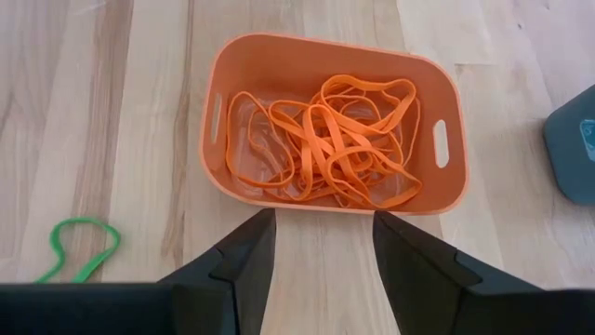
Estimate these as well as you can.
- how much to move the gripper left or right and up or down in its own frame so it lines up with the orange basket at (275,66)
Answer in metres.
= 0.026 to the left, 0.049 up
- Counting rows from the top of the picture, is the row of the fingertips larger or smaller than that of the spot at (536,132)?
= larger
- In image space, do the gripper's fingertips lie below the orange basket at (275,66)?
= yes
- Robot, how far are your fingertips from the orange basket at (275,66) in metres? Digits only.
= 0.132
